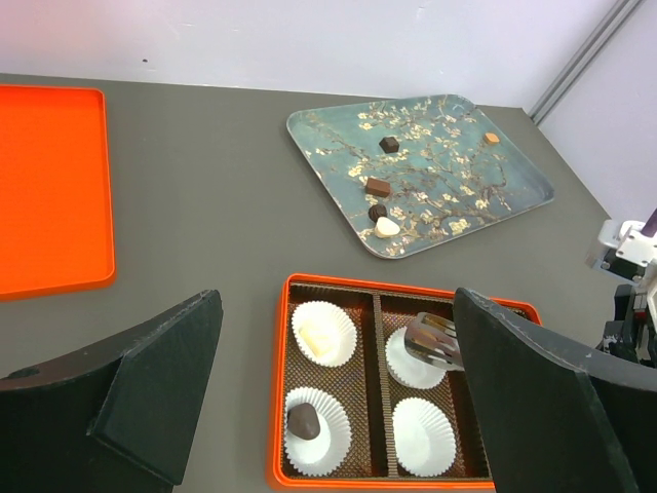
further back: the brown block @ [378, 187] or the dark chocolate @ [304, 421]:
The brown block.
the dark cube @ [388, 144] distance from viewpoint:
0.683 metres.
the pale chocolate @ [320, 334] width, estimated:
0.040 metres.
